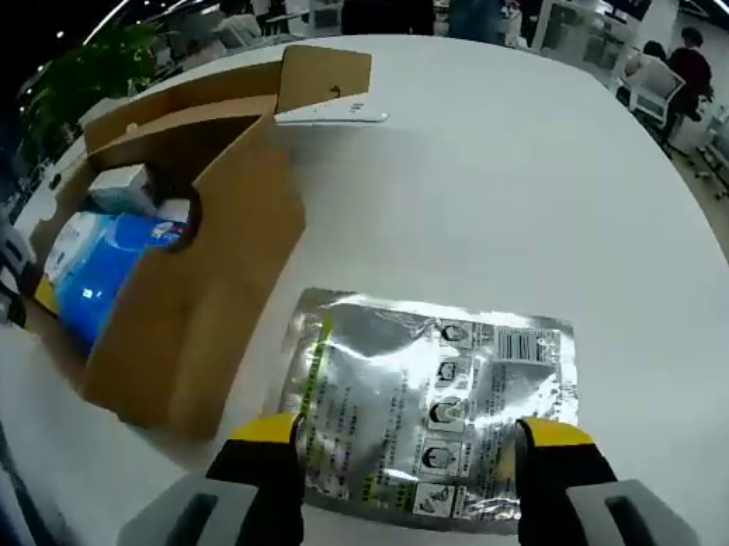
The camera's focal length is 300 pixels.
From the lens, the silver foil pouch at pixel (436, 402) is about 13.0 centimetres away.
From the lens, point (308, 529) is about 9.9 centimetres away.
From the lens, point (638, 208) is about 19.3 centimetres away.
From the lens, the box at pixel (204, 296) is about 11.9 centimetres away.
From the lens, point (214, 136) is about 15.4 centimetres away.
